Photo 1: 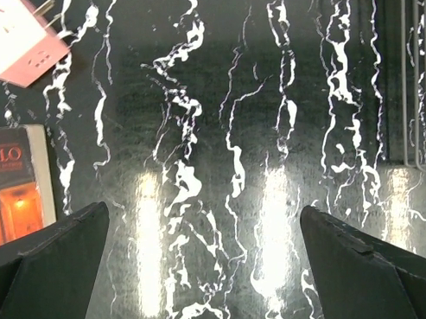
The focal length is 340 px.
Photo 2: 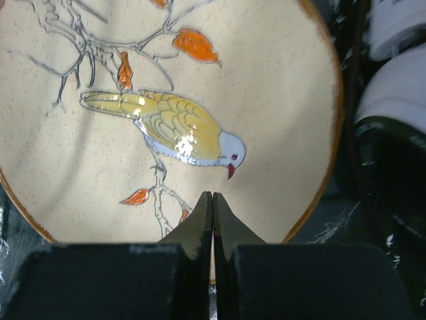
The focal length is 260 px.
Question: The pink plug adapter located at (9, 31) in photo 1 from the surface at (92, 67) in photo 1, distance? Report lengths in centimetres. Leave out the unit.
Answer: 7.9

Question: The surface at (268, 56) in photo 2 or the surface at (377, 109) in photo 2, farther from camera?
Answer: surface at (268, 56) in photo 2

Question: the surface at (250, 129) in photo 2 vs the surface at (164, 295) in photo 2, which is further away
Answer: surface at (250, 129) in photo 2

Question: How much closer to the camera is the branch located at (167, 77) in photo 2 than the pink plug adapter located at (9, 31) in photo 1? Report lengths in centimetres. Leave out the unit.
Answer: 13.3

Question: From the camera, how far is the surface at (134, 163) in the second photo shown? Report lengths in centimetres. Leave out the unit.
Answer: 16.6

